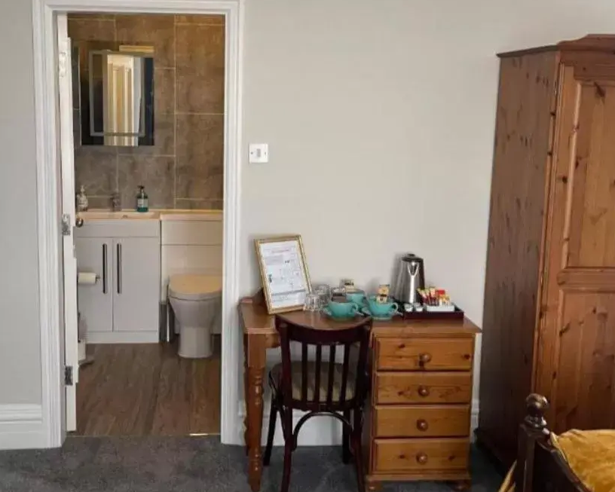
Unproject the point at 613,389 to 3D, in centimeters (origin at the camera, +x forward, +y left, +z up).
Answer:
(322, -126, -59)

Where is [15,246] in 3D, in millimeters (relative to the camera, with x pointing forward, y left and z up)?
(3208, 1300, -4)

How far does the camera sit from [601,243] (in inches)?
121

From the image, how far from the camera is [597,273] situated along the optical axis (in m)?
3.09

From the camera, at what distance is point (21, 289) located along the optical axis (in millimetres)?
3255

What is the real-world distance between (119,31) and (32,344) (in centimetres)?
241

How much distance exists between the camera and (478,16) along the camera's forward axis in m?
3.35

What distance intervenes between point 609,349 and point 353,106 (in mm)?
1477

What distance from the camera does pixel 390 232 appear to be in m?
3.47

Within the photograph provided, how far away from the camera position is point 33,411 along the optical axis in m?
3.36

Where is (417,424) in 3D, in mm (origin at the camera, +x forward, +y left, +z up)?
(3078, -438, -720)

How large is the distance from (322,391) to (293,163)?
1021mm

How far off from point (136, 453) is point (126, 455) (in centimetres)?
5

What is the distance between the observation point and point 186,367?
4511 millimetres

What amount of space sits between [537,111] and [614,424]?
4.45 feet

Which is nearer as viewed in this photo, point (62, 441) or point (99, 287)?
point (62, 441)

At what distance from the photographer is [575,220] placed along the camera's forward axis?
9.90ft

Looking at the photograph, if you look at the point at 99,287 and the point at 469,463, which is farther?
the point at 99,287

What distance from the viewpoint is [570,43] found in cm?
284

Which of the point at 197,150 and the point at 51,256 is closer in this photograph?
the point at 51,256

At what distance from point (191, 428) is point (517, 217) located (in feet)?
6.04
